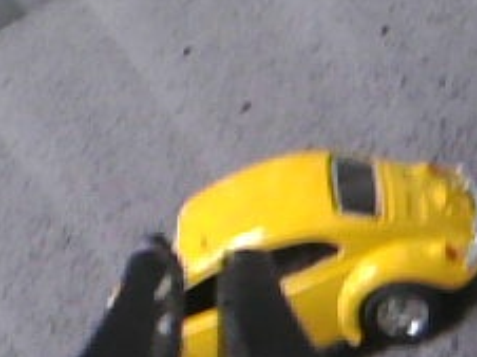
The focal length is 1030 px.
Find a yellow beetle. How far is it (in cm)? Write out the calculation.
Position in the image: (368, 237)
Opposite edges: (285, 154), (345, 341)
Span in the image = √((345 − 285)² + (341 − 154)²) = 196 px
True span ≈ 4.6 cm
Distance = focal length × true span ÷ span in the image = 1030 × 4.6 ÷ 196 = 24.2 cm
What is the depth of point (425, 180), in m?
0.250
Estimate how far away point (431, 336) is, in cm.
23.7
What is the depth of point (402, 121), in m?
0.317
